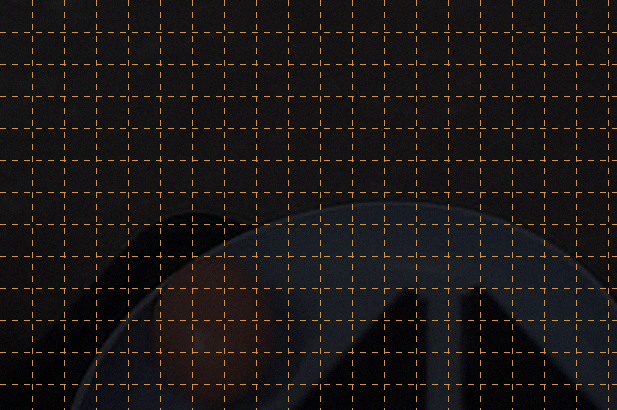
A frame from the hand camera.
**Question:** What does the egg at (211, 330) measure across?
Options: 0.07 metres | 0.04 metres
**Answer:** 0.04 metres

